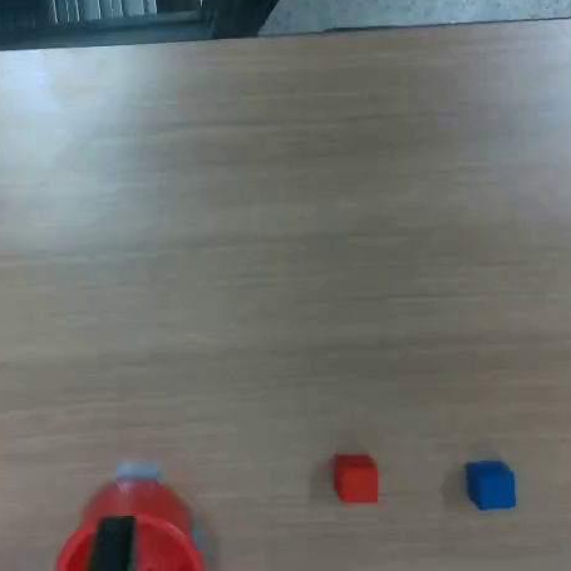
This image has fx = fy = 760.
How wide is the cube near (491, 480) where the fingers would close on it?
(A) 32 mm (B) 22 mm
(A) 32 mm
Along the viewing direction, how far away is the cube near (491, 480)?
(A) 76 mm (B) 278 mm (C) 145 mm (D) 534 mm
(D) 534 mm
